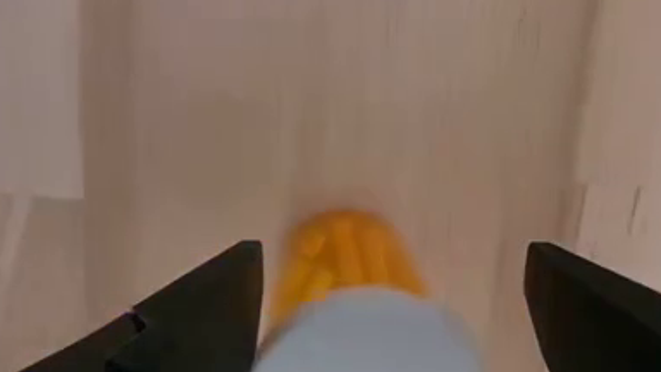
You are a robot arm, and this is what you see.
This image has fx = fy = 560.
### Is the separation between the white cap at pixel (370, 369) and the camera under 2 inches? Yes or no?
no

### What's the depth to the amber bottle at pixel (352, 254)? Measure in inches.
5.2 inches

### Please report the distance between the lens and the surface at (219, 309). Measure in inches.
3.2 inches

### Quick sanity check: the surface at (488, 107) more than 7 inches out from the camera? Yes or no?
no

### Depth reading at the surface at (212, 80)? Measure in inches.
5.5 inches

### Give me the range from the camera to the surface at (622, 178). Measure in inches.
6.0 inches

